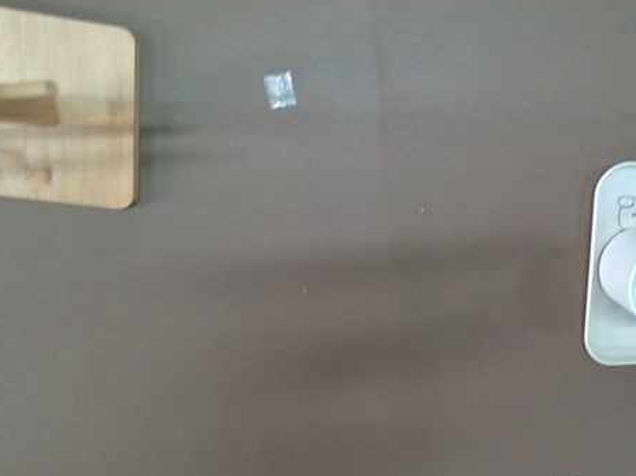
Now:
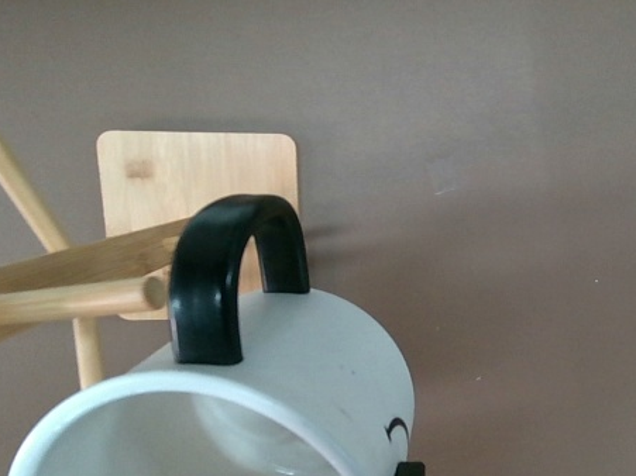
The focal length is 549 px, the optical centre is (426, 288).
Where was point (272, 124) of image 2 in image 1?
[111, 16]
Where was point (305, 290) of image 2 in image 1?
moved
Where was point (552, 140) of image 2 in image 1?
[386, 69]
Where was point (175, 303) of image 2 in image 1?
moved
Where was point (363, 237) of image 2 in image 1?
[198, 139]
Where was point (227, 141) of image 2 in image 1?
[66, 26]
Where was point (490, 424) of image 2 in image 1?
[312, 336]
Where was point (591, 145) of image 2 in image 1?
[423, 79]
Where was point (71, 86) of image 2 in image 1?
out of view
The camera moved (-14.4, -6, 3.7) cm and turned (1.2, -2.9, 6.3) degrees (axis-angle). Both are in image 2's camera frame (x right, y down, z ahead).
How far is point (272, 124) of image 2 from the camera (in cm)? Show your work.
Same point in image 1: (111, 16)
Lens distortion: small
With the camera's turn undone = (111, 16) rotated by (-1.2, 2.9, -6.3) degrees = (124, 71)
Parallax in x = 124 − 272 = -148 px
Pixels from centre = 124 − 426 = -302 px
Depth = (focal length × move right − pixels from centre × move ahead) ÷ parallax = (549 × (-14.4) − (-302) × 3.7) ÷ (-148) = (-7905.6 − (-1117.4)) ÷ (-148) = -6788.2 ÷ (-148) = 45.9 cm
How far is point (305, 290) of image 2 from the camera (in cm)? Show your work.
Same point in image 1: it moved, so can't triangulate
Depth ≈ 17.9 cm
